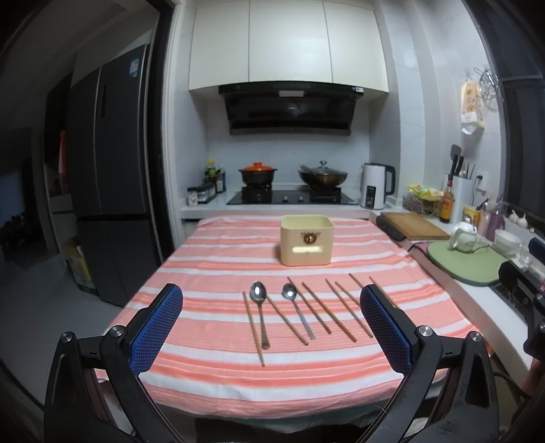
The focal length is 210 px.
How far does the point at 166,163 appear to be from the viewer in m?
0.977

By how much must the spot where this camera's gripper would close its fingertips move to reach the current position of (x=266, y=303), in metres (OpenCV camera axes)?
(-0.010, 0.153, 0.353)

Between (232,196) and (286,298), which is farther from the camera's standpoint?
(232,196)

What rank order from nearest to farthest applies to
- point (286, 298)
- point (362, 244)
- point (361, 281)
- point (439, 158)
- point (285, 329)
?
1. point (285, 329)
2. point (286, 298)
3. point (361, 281)
4. point (362, 244)
5. point (439, 158)

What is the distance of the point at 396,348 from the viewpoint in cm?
6.3

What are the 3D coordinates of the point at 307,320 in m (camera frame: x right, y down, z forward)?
(0.080, 0.207, 0.422)

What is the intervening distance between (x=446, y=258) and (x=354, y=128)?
1.318 metres

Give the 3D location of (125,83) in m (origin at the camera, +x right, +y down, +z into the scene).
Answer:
(-0.879, -0.857, 0.819)

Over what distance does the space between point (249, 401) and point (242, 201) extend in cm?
109.8

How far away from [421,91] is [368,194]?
0.801 m

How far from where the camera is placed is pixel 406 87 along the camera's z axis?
0.859 meters

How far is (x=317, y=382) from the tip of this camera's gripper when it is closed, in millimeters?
273

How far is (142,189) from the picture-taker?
1024 millimetres

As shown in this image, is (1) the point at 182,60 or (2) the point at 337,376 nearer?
(2) the point at 337,376

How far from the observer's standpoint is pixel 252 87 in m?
1.058

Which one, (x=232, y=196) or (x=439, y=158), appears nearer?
(x=439, y=158)

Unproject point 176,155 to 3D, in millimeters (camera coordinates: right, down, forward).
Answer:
(-523, -388, 1039)

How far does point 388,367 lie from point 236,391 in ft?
0.875

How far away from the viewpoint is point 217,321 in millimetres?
420

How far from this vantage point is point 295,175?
1624 millimetres

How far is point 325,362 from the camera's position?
309mm

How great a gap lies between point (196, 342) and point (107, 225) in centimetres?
125.2

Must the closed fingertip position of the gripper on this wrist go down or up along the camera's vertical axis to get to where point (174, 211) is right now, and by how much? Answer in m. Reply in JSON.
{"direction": "up", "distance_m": 0.110}

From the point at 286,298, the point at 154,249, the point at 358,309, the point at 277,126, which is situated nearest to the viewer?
the point at 358,309

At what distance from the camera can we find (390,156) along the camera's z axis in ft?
3.817

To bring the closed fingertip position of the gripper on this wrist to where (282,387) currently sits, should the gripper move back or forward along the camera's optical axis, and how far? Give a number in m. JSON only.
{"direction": "forward", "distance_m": 0.132}

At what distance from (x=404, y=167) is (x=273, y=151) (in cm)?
97.2
